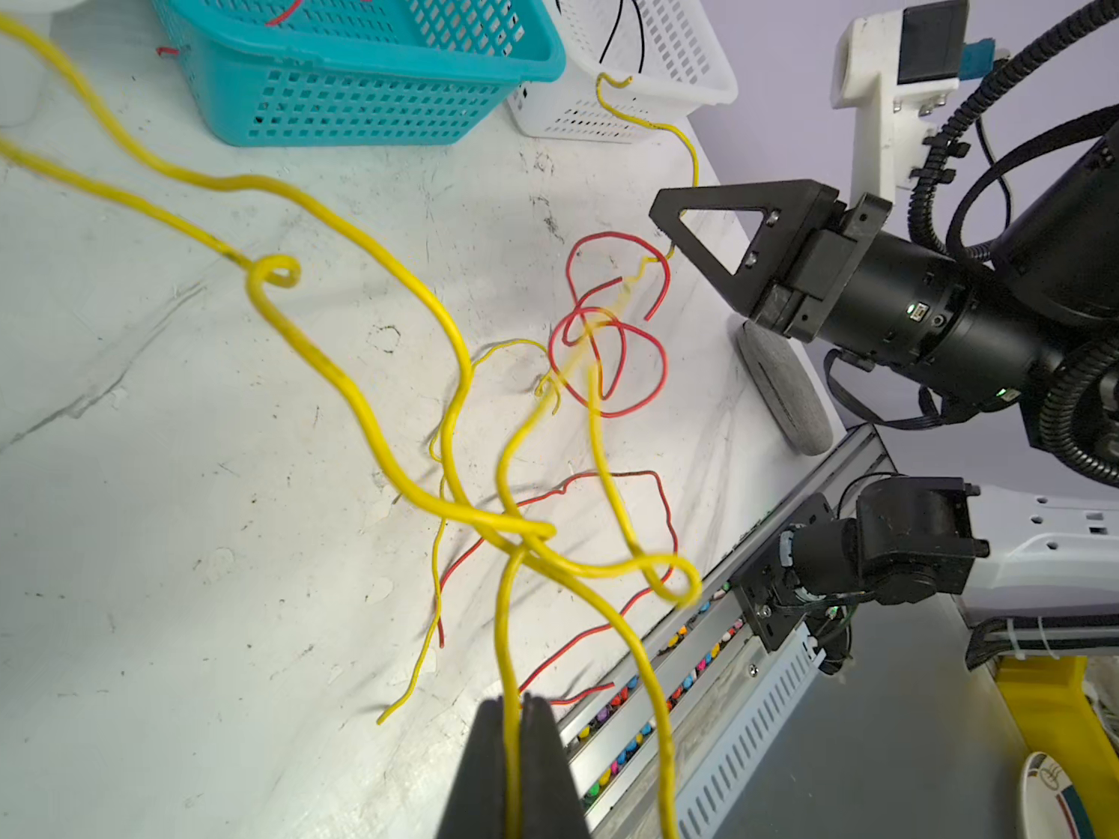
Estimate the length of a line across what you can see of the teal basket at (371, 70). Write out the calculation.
True size ~ 23.4 cm
Opposite edges: (184, 73), (561, 73)
Size in pixels = 561 - 184 = 377 px
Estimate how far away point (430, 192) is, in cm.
40.4
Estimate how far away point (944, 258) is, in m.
0.25
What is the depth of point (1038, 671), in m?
0.64
